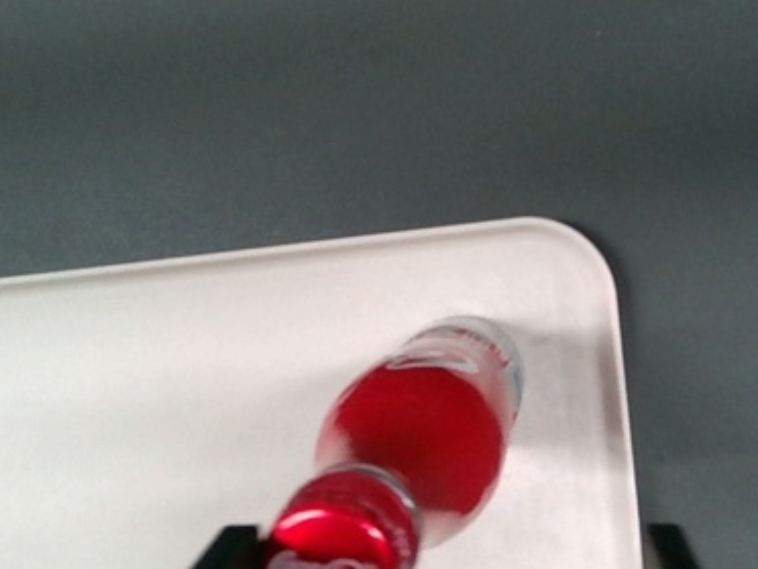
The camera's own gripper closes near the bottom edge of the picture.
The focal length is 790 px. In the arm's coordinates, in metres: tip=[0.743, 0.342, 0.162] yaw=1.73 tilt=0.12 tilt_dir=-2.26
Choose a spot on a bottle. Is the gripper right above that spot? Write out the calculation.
Bottle: pixel (412, 455)
Going straight down, the gripper lands at: (471, 482)
Error right in the picture ≈ -0.013 m
Error up in the picture ≈ 0.010 m
Picture right, in the arm's axes = (cos(yaw), sin(yaw)) = (cos(1.73), sin(1.73)) = (-0.159, 0.987)
Picture up, in the arm's axes = (-sin(yaw), cos(yaw)) = (-0.987, -0.159)
Move = error right × picture right + error up × picture up = -0.013 × (-0.159, 0.987) + 0.010 × (-0.987, -0.159) = (-0.008, -0.014) m
New position = tip + move = (0.743, 0.342) + (-0.008, -0.014) = (0.735, 0.328) m
Distance to move = √((-0.008)² + (-0.014)²) = 0.016 m
Lined up (within 0.02 m)? 0.016 < 0.02, so yes
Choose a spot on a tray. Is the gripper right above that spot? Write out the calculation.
Tray: pixel (35, 404)
Going straight down, the gripper lands at: (471, 482)
Error right in the picture ≈ -0.211 m
Error up in the picture ≈ -0.005 m, after correcting for the viewing angle (in raw pixels, the point is above the landing spot)
Picture right, in the arm's axes = (cos(yaw), sin(yaw)) = (cos(1.73), sin(1.73)) = (-0.159, 0.987)
Picture up, in the arm's axes = (-sin(yaw), cos(yaw)) = (-0.987, -0.159)
Move = error right × picture right + error up × picture up = -0.211 × (-0.159, 0.987) + (-0.005) × (-0.987, -0.159) = (0.038, -0.207) m
New position = tip + move = (0.743, 0.342) + (0.038, -0.207) = (0.781, 0.135) m
Distance to move = √(0.038² + (-0.207)²) = 0.210 m
Lined up (within 0.02 m)? 0.210 ≥ 0.02, so no
